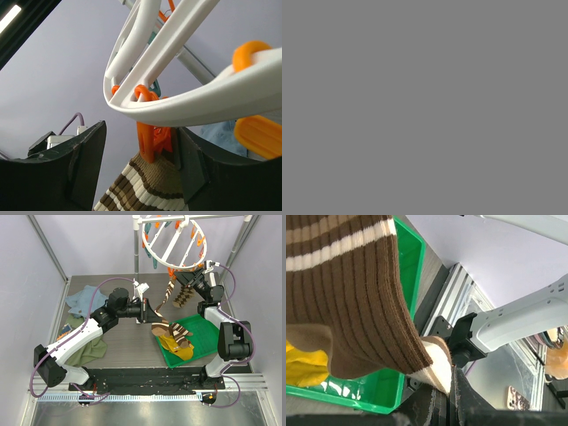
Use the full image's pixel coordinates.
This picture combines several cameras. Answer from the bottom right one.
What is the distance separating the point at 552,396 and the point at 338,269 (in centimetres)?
352.7

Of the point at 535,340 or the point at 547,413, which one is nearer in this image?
the point at 547,413

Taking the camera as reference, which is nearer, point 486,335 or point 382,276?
point 382,276

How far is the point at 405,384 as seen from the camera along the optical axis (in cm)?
51.0

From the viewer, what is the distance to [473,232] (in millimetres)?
675

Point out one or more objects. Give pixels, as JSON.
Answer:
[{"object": "striped sock", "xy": [340, 264]}]

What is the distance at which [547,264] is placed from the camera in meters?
0.669

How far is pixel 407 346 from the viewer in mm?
105

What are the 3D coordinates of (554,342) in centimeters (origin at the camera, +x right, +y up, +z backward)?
(52.5, -8.9, -100.3)

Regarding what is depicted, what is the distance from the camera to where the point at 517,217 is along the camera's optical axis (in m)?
0.270

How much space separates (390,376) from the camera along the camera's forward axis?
0.440 meters

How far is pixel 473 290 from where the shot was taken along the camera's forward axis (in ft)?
2.530

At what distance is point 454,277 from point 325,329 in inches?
24.24

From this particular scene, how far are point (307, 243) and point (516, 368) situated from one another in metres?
0.823

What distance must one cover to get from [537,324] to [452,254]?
0.431 m

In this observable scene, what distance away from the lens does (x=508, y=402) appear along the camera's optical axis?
739mm

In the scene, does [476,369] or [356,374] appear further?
[476,369]

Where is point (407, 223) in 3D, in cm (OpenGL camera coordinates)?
(-4.7, 23.7, -64.7)
